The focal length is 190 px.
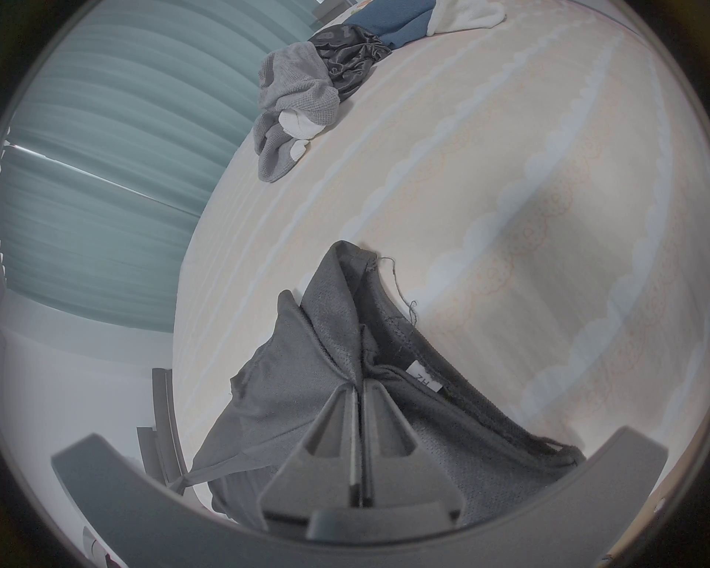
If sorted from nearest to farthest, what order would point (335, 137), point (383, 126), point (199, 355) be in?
point (383, 126), point (335, 137), point (199, 355)

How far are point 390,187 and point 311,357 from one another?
0.440 ft

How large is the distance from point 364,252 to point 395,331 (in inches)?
2.08

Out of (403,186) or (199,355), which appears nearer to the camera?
(403,186)

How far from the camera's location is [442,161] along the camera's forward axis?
111mm

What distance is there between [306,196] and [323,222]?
0.188ft

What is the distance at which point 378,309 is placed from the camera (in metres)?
0.109

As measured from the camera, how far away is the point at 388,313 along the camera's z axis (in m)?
0.106

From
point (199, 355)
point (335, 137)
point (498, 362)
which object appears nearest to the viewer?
point (498, 362)

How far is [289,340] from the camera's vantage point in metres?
0.143

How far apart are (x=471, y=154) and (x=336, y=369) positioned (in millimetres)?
160

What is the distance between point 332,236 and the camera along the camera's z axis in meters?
0.156

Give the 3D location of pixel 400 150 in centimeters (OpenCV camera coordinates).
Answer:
(3.7, -10.9, 13.5)

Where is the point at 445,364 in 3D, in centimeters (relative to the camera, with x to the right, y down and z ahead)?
(4.5, 4.0, 8.7)

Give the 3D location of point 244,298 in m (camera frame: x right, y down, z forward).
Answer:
(-0.147, 0.018, 0.234)

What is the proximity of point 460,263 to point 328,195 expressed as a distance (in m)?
0.137

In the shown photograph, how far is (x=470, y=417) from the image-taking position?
6.7 centimetres

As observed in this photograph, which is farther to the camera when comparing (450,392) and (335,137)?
(335,137)

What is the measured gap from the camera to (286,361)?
0.143 m

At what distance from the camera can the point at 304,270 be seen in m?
0.168

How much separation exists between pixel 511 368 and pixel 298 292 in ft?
0.520

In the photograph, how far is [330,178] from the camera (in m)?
0.179

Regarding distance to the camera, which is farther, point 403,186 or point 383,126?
point 383,126
